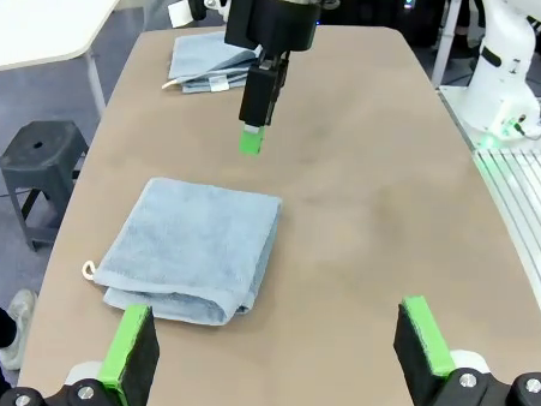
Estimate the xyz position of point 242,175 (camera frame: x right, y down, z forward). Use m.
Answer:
(-0.038, -0.037, 0.601)

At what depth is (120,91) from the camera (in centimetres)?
75.7

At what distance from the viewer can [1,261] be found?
5.099ft

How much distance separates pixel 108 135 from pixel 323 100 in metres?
0.364

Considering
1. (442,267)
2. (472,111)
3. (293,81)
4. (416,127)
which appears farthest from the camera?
(472,111)

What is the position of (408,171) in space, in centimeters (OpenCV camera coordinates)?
(20.0, -4.6, 61.0)

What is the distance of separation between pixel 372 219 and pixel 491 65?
509 millimetres

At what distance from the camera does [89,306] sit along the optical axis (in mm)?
457

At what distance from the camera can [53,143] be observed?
1.365 meters

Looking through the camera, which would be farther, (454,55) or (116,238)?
(454,55)

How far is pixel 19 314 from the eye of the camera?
1280mm

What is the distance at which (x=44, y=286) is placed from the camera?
1.550 feet

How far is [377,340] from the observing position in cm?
43.5

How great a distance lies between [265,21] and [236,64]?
1.246 ft

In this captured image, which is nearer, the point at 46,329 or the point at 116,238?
the point at 46,329

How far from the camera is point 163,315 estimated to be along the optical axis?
1.481 feet

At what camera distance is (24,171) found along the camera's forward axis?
1285 mm

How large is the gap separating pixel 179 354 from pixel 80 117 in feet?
6.847

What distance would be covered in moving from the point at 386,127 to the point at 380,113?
0.039m

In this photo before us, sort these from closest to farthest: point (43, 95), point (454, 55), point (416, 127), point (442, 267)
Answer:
point (442, 267), point (416, 127), point (43, 95), point (454, 55)

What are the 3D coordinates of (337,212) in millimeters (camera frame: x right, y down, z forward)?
(86, 12, 555)

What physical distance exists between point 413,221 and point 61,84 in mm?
2505

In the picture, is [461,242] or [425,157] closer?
[461,242]
